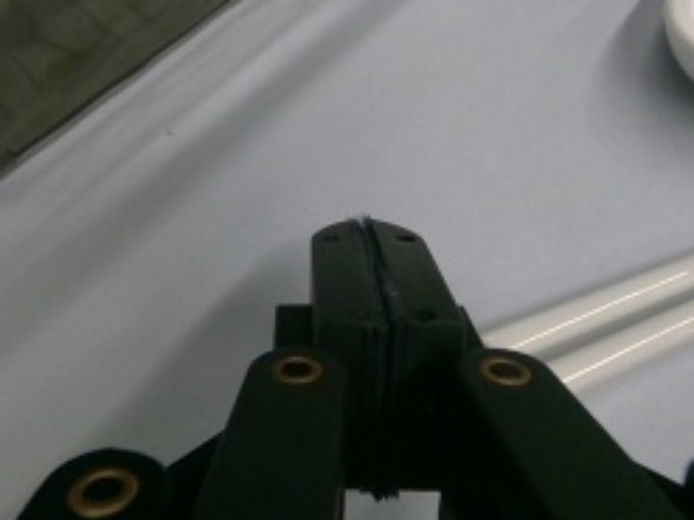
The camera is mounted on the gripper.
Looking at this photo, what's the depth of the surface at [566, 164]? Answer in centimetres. Maybe 14.6 cm.
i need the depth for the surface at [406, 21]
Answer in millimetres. Around 158 mm.
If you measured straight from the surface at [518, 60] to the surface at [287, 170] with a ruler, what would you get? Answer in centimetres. ~6.8 cm
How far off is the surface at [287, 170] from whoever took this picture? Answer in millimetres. It's 137 mm away.
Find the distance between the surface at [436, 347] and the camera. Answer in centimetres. Depth: 7.8 cm.
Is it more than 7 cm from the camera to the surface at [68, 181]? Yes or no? yes
